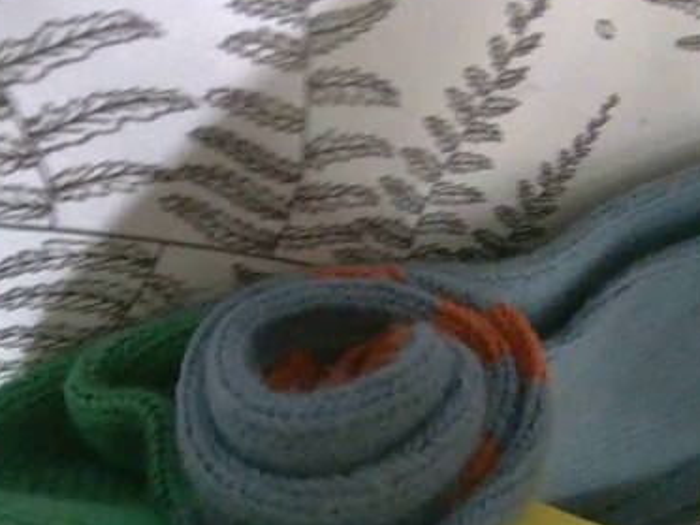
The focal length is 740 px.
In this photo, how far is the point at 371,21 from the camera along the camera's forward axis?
0.246 feet

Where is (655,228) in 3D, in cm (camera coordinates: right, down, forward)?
(4.1, -0.5, 10.1)

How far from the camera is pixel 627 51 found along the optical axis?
0.093 meters

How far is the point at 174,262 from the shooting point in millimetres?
79

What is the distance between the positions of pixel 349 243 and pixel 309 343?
0.016 m

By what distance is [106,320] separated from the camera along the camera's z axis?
0.080m

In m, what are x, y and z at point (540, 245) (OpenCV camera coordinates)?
(0.027, -0.002, 0.105)

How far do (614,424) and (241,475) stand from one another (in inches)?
2.89

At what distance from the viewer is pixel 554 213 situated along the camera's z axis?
103mm

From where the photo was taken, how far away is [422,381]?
0.069m

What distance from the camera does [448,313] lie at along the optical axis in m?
0.080

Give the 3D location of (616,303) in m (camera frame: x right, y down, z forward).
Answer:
(0.036, 0.006, 0.101)

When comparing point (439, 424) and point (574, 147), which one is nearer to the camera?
point (439, 424)

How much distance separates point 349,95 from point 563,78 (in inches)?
1.16

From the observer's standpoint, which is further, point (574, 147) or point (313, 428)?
point (574, 147)

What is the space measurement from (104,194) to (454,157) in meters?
0.042

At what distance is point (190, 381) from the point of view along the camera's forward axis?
70mm

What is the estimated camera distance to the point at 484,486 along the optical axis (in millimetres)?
71

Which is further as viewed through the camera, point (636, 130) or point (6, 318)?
point (636, 130)

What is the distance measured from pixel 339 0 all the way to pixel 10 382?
0.174ft
